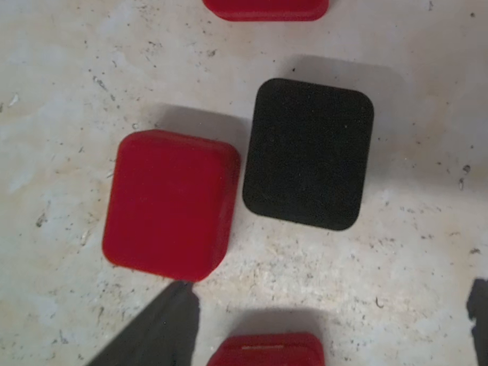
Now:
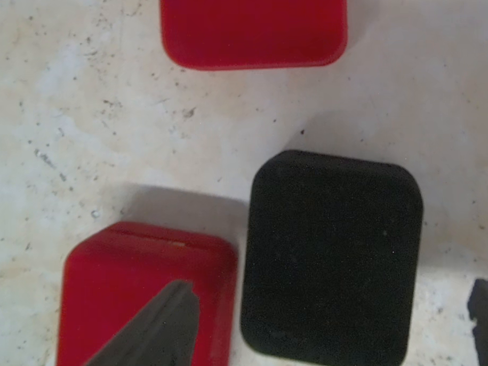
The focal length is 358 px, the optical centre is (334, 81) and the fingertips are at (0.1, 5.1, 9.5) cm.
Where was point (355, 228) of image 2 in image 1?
[326, 123]
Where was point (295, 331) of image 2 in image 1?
[281, 195]
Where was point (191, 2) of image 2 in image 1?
out of view
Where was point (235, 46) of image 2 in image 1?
out of view
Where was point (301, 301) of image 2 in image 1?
[286, 174]
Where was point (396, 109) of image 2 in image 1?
[360, 55]
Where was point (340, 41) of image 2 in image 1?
[323, 3]
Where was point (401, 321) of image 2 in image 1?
[355, 189]
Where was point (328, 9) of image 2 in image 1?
out of view
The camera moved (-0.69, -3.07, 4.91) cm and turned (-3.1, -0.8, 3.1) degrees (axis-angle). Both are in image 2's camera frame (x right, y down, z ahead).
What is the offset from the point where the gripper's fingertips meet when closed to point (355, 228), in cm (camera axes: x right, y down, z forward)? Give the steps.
Same point in image 1: (326, 123)
Lens distortion: small
With the camera's turn undone = (326, 123) rotated by (3.1, 0.8, -3.1) degrees = (333, 104)
Shift in y = 104 - 228 = -124 px
Pixels from centre = 104 - 81 = 23 px
Depth = (focal length * move down - pixels from centre * move ahead) / shift = (358 * (-3.07) - 23 * 4.91) / (-124) = (-1099.06 - 112.93) / (-124) = -1211.99 / (-124) = 9.8 cm
Right of the camera ~ 0.6 cm
Down from the camera ~ 3.7 cm
From the fingertips = (right, down, depth) - fingertips = (0.6, 3.7, 9.8) - (0.1, 5.1, 9.5) = (0.5, -1.4, 0.3) cm
If I closed now, would that point be between the fingertips? maybe
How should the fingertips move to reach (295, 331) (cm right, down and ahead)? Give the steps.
Same point in image 1: (281, 195)
Lens distortion: small
With the camera's turn undone = (281, 195) rotated by (3.1, 0.8, -3.1) degrees = (292, 176)
Shift in y = 176 - 331 = -155 px
Pixels from centre = 176 - 81 = 95 px
Depth = (focal length * move down - pixels from centre * move ahead) / shift = (358 * (-3.07) - 95 * 4.91) / (-155) = (-1099.06 - 466.45) / (-155) = -1565.51 / (-155) = 10.1 cm
Right of the camera ~ -1.1 cm
Down from the camera ~ 6.6 cm
From the fingertips = (right, down, depth) - fingertips = (-1.1, 6.6, 10.1) - (0.1, 5.1, 9.5) = (-1.2, 1.5, 0.6) cm
If I closed now, would that point be between the fingertips? maybe
